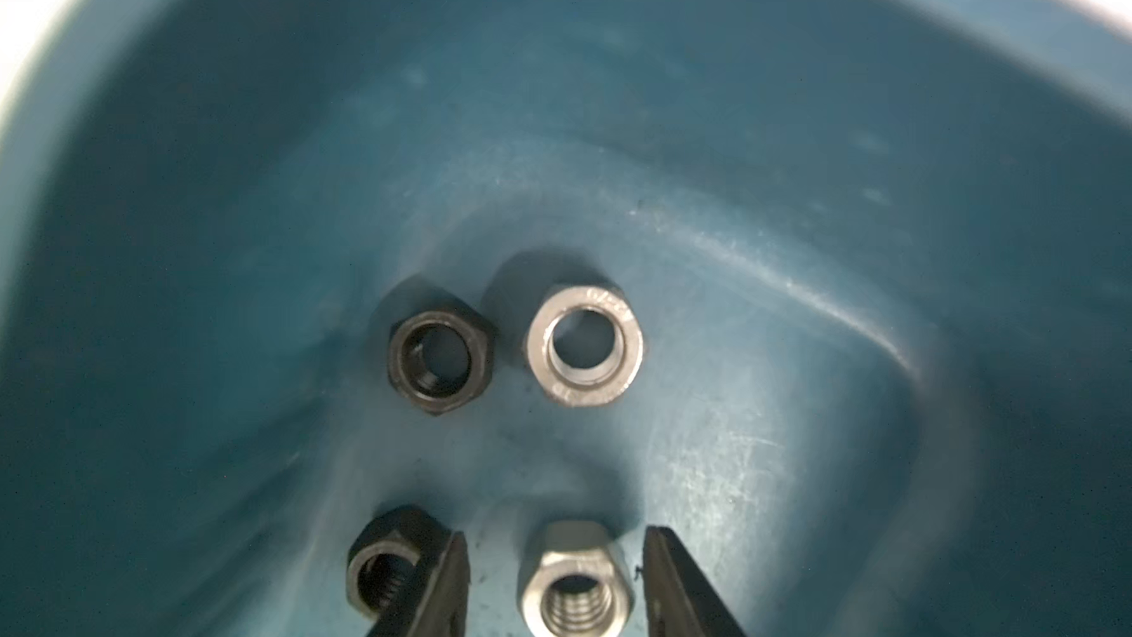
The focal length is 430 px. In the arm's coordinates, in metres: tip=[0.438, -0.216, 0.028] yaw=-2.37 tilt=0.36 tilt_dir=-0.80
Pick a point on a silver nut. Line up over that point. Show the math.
Silver nut: pixel (571, 595)
Going straight down, the gripper lands at: (543, 546)
Gap right in the picture ≈ 0.007 m
Gap up in the picture ≈ -0.015 m
Picture right, in the arm's axes = (cos(yaw), sin(yaw)) = (cos(-2.37), sin(-2.37)) = (-0.717, -0.697)
Picture up, in the arm's axes = (-sin(yaw), cos(yaw)) = (0.697, -0.717)
Move = gap right × picture right + gap up × picture up = 0.007 × (-0.717, -0.697) + (-0.015) × (0.697, -0.717) = (-0.015, 0.006) m
New position = tip + move = (0.438, -0.216) + (-0.015, 0.006) = (0.423, -0.210) m
Length of the move = √((-0.015)² + 0.006²) = 0.016 m
Lined up to begin with (within 0.02 m)? 0.016 < 0.02, so yes
